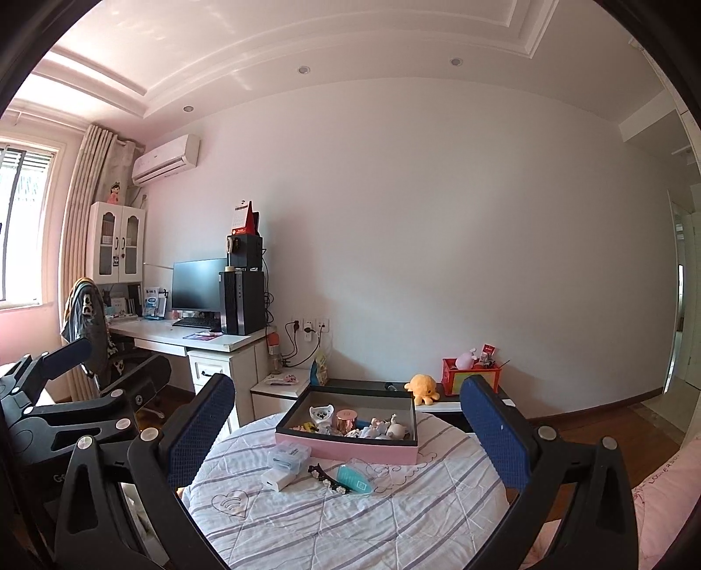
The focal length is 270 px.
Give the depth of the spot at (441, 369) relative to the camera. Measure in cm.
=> 158 cm
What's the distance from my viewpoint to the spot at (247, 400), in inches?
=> 54 in
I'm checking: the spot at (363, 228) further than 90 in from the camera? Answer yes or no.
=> no
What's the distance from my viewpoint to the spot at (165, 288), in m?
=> 1.95 m
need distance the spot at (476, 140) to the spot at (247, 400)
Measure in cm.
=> 219 cm
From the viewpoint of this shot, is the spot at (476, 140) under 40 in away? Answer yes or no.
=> no
